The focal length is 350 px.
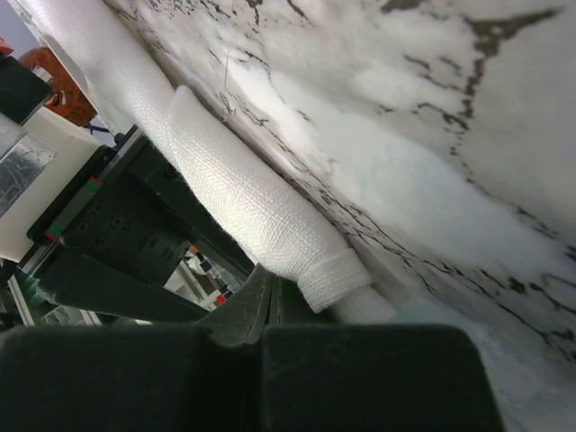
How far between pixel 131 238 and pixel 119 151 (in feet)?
0.145

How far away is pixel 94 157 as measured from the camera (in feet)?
0.486

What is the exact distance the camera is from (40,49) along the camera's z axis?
35.0cm

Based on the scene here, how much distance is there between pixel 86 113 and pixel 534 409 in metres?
0.438

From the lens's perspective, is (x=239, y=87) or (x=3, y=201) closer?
(x=239, y=87)

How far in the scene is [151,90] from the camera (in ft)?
0.380

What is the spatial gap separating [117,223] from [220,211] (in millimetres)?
82

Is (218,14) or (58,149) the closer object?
(218,14)

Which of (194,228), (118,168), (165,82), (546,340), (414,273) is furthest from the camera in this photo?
(194,228)

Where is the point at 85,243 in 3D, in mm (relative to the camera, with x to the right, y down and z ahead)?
(-87, 11, 149)

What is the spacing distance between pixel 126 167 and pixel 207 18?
9.4 cm

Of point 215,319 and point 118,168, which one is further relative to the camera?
point 118,168

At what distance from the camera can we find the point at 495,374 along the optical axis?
7.1cm

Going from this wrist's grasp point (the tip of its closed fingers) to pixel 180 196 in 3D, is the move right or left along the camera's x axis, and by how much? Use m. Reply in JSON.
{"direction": "left", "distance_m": 0.045}

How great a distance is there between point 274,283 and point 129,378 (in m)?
0.078

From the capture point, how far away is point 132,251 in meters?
0.179

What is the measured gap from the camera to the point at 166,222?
193 mm

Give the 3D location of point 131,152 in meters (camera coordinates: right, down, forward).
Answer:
(-0.068, -0.028, 0.151)

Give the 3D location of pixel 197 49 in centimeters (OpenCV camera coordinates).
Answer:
(-2.4, -4.4, 9.2)

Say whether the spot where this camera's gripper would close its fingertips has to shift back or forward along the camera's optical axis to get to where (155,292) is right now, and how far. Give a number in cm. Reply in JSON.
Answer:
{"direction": "forward", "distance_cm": 2.1}

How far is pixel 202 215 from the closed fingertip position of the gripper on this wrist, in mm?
51

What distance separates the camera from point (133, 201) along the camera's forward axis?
164 millimetres

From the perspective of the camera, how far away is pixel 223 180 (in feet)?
0.325

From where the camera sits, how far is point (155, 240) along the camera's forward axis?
0.624ft

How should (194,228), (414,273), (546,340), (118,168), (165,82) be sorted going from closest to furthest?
1. (546,340)
2. (414,273)
3. (165,82)
4. (118,168)
5. (194,228)

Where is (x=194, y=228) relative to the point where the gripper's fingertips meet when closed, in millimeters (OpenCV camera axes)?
(-41, -15, 25)
